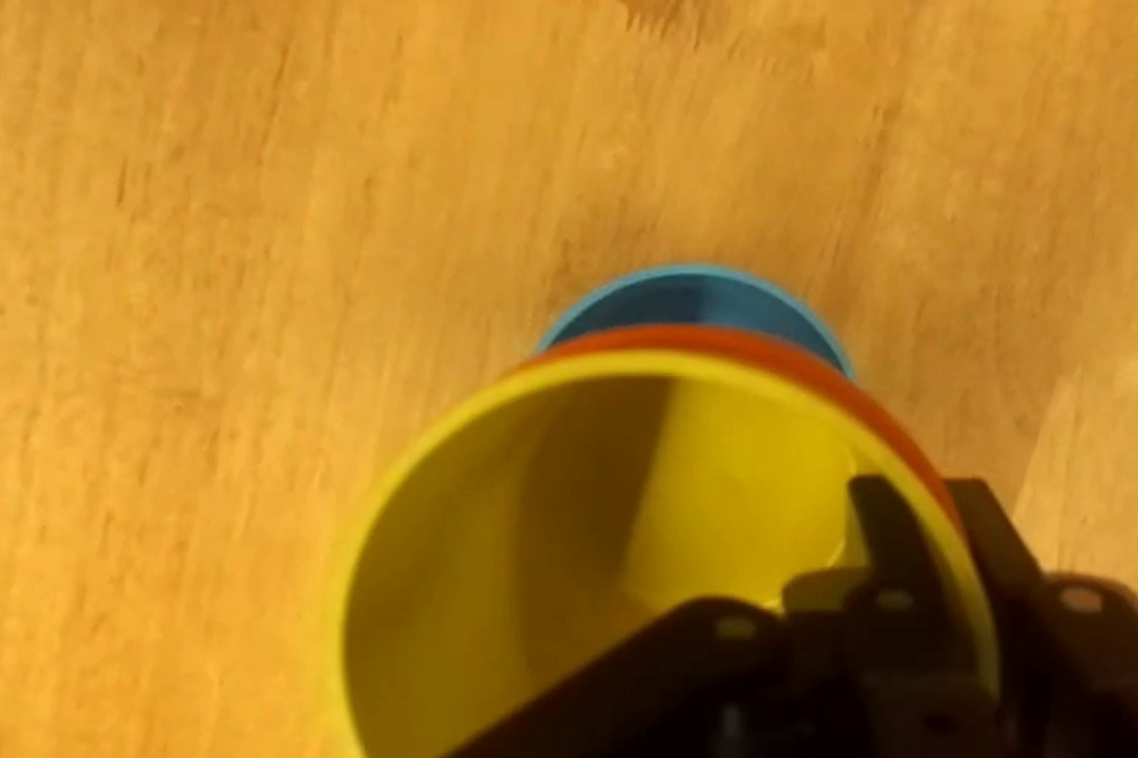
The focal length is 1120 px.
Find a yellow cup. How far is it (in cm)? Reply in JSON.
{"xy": [623, 485], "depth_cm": 21.8}
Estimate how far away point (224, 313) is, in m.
0.311
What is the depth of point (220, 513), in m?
0.320
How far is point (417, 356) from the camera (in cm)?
31.8
